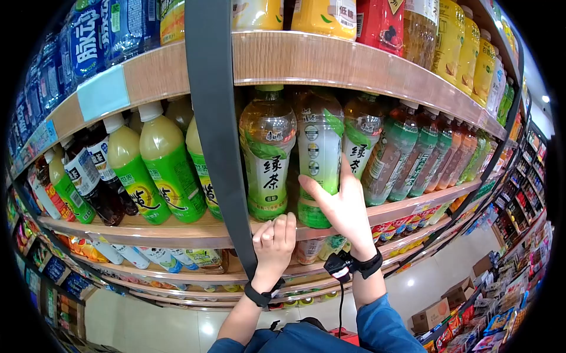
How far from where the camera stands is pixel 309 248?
396mm

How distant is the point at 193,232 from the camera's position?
24.9 centimetres

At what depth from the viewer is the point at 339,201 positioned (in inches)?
8.57

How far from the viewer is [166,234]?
240 millimetres

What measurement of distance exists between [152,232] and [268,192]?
0.215m

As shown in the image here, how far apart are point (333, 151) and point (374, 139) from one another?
0.230 feet

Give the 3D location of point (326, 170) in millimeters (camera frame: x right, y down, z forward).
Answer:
(56, -12, 225)

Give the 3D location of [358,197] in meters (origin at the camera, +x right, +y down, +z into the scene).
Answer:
(0.103, 0.024, 0.228)

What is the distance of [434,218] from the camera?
1.724 ft

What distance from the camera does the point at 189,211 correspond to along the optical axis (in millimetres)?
264

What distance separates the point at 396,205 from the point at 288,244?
0.759ft

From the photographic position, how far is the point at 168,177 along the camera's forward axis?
0.665ft

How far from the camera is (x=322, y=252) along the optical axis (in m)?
0.457

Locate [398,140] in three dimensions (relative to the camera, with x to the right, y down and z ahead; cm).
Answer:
(16.7, -5.8, 21.7)

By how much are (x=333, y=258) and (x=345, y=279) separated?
64 millimetres

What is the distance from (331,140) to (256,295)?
11.21 inches

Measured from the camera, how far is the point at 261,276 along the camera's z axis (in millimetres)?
287

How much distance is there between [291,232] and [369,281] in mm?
170
